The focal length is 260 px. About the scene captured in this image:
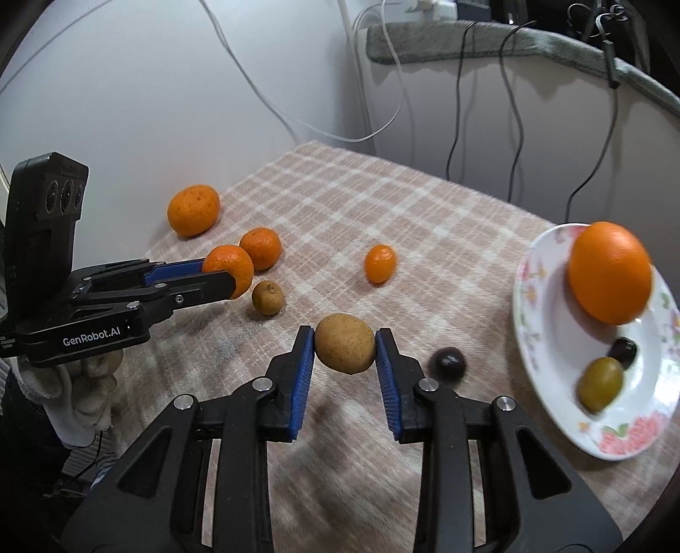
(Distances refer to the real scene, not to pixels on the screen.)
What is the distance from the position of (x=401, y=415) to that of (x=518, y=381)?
107 mm

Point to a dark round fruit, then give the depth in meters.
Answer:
[446,361], 0.126 meters

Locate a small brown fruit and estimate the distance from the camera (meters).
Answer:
(266, 297), 0.187 meters

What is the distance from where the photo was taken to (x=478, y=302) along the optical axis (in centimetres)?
16.5

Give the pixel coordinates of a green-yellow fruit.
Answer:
(600, 383)

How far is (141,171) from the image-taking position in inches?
10.35

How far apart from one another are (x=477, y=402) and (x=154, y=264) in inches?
8.24

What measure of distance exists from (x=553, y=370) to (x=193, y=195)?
0.38 metres

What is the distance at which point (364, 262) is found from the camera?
0.21 m

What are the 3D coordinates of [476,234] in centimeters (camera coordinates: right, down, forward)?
(11.7, -3.0, 20.6)

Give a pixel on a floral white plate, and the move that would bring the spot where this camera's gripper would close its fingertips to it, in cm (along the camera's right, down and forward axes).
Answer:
(548, 340), offset (12.6, 0.8, -1.0)

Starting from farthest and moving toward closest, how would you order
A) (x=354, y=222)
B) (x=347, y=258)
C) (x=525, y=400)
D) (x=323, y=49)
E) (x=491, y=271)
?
(x=323, y=49) > (x=354, y=222) > (x=347, y=258) > (x=491, y=271) > (x=525, y=400)

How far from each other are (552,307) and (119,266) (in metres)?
0.31

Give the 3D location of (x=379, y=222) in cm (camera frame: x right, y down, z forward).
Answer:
(3.4, -4.3, 23.8)

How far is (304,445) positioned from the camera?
124 millimetres

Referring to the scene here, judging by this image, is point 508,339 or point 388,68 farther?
point 388,68

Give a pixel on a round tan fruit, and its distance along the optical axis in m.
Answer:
(344, 349), 0.106 m

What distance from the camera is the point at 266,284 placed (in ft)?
0.63

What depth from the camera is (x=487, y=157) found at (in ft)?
1.20

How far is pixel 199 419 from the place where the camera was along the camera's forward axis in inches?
2.42

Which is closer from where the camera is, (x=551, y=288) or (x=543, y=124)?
(x=551, y=288)

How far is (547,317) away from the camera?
0.13m
